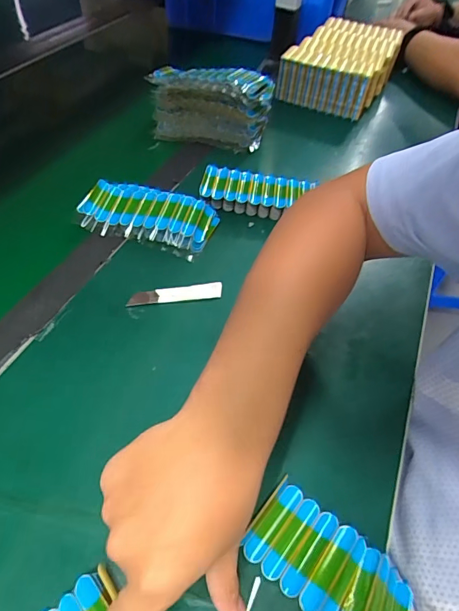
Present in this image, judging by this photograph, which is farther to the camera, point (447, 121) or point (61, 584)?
point (447, 121)

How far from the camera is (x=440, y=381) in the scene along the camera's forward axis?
0.344 meters

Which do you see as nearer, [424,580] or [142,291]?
[424,580]

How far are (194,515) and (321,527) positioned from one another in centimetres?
13.3

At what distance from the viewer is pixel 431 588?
1.009 ft

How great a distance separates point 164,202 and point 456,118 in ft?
2.114

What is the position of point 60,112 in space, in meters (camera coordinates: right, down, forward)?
(-0.505, -0.577, 1.236)

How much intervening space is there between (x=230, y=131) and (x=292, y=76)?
21.0cm

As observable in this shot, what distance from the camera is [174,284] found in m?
0.453

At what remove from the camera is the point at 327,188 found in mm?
365

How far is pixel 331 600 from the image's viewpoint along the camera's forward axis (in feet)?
0.902

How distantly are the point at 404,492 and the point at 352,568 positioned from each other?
0.102m

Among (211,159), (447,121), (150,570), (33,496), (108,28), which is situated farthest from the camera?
(108,28)

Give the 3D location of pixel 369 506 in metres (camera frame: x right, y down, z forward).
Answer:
(0.110, 0.158, 0.326)

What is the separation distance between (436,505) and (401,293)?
0.219m

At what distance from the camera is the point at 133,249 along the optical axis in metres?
0.481

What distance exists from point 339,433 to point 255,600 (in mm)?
144

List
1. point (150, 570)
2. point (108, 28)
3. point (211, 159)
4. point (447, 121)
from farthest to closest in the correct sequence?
point (108, 28) → point (447, 121) → point (211, 159) → point (150, 570)

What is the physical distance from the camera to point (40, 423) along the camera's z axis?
33.8cm

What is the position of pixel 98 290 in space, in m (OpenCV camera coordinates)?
(-0.139, -0.016, 0.439)

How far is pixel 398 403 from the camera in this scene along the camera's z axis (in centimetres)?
38.3

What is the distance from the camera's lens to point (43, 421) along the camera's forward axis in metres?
0.340

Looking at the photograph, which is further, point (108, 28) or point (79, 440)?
point (108, 28)
